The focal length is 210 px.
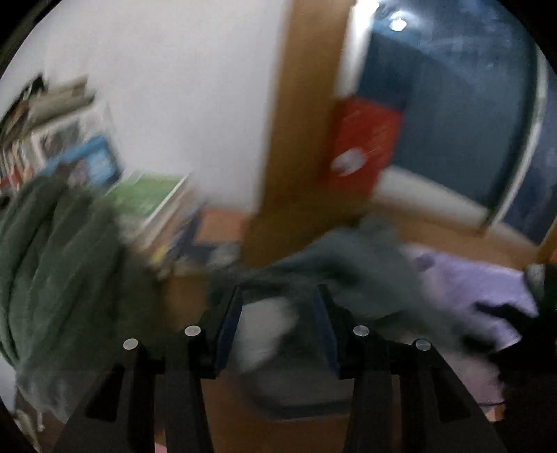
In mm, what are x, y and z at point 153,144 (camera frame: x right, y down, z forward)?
(-239, -173, 337)

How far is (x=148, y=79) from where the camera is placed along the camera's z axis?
0.26 meters

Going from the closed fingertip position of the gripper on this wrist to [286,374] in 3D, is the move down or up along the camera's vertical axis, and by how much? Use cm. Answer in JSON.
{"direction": "down", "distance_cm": 12.7}

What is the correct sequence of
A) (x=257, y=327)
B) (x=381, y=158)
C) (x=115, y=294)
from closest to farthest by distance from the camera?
(x=115, y=294)
(x=257, y=327)
(x=381, y=158)

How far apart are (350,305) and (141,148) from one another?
18.05 inches

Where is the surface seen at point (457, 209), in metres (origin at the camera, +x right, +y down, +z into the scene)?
(0.571, -0.079, 0.499)

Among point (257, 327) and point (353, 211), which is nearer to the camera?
point (257, 327)

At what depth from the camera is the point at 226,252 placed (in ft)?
1.07

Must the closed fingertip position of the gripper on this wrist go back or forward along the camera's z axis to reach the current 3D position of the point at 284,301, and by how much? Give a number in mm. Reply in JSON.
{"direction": "forward", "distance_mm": 144}

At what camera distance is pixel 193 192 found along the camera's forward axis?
15.66 inches

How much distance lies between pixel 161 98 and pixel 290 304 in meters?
0.40

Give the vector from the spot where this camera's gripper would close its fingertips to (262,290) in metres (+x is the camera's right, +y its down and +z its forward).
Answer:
(-0.020, 0.041, 0.152)

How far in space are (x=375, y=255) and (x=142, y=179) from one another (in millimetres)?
422

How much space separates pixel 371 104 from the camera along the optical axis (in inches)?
11.34

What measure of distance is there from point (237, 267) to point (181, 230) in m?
0.12

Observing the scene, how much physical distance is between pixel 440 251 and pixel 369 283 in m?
0.33

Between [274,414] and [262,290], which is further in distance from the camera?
[262,290]

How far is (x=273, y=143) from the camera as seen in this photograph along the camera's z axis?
0.32 metres

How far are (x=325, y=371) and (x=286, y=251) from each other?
198mm

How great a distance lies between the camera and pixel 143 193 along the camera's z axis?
0.31m

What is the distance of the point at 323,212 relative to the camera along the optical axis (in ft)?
1.27

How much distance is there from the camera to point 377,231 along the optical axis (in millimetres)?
352

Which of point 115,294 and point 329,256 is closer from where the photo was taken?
point 115,294

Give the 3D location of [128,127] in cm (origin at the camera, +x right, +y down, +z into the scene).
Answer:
(-29.4, -21.2, 30.9)

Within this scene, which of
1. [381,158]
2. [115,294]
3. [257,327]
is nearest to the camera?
[115,294]

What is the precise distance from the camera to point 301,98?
10.66 inches

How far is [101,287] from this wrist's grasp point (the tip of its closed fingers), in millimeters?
152
